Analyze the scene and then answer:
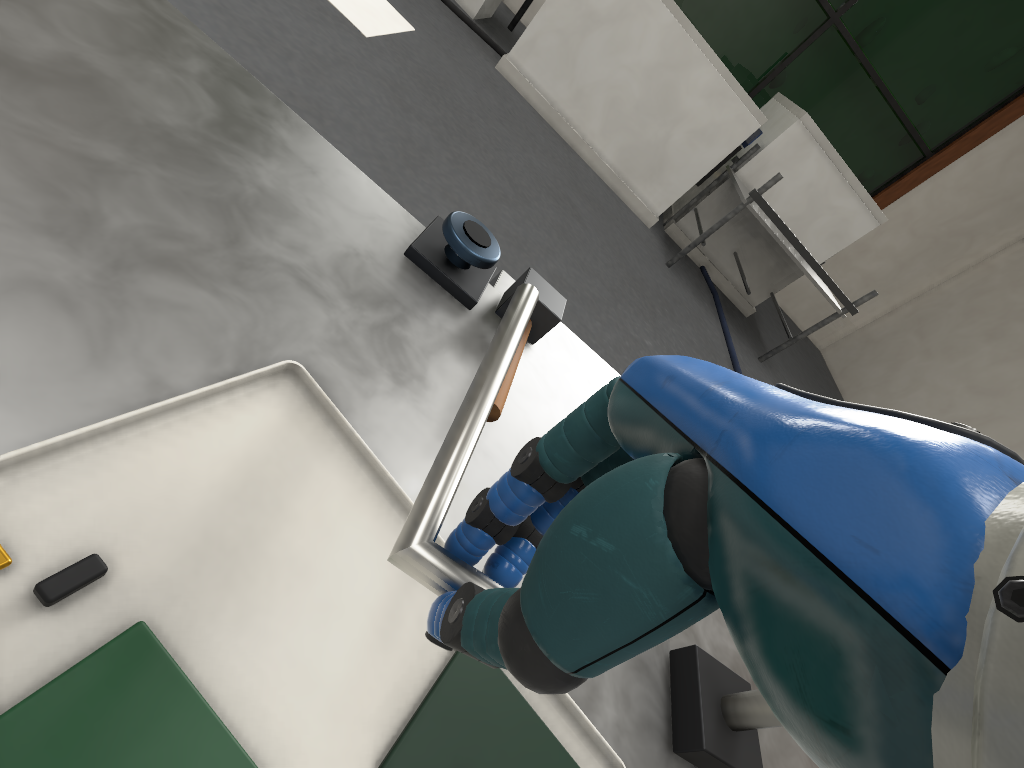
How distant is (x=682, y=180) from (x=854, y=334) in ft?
15.966

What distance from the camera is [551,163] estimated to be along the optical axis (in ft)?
12.631

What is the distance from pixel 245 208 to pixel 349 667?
34.9 cm

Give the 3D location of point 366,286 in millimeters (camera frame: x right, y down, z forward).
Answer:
(-131, -88, 443)

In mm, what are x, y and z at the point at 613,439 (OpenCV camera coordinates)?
(29, 16, 141)

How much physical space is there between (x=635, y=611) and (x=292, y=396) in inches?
11.89

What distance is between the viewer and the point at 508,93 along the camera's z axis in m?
4.090

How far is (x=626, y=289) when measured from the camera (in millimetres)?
3450

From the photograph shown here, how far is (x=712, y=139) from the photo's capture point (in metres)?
4.235

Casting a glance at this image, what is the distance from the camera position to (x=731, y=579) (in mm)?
67

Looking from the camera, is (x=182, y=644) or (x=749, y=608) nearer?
(x=749, y=608)

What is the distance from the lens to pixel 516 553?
174 millimetres

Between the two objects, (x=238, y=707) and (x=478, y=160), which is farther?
(x=478, y=160)

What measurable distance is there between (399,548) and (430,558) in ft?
0.034

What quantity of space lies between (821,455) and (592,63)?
4872 millimetres

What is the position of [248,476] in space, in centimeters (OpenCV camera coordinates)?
(-15.1, 5.3, 28.1)

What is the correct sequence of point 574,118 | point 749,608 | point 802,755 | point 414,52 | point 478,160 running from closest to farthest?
point 749,608 → point 802,755 → point 478,160 → point 414,52 → point 574,118

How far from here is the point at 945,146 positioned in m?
5.927

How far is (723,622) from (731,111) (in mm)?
4644

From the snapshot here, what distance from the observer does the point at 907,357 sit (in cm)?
651.8

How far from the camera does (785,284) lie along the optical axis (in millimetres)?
5279

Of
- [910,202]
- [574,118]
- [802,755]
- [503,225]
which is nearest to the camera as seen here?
[802,755]

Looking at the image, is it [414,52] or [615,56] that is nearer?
[414,52]
